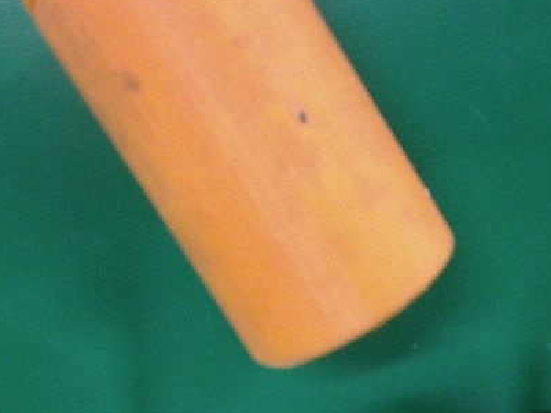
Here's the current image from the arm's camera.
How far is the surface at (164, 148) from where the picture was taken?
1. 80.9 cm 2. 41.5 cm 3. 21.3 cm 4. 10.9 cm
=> 4.
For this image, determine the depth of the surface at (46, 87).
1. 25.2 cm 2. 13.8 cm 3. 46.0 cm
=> 2.
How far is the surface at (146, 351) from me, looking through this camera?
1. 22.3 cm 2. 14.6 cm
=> 2.
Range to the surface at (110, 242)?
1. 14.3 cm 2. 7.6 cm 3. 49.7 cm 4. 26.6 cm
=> 1.
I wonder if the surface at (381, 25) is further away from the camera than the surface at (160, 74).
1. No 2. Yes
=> 2.
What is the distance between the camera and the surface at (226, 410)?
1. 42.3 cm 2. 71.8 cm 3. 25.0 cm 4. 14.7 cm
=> 4.
